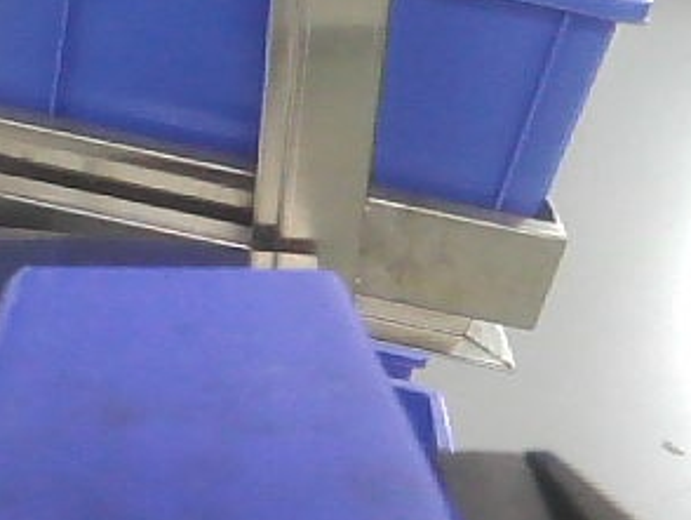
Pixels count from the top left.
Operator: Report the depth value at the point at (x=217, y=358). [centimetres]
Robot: 11.3cm.
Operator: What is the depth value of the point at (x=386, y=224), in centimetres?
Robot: 74.0cm.
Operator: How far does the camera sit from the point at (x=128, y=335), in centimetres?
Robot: 11.6cm.
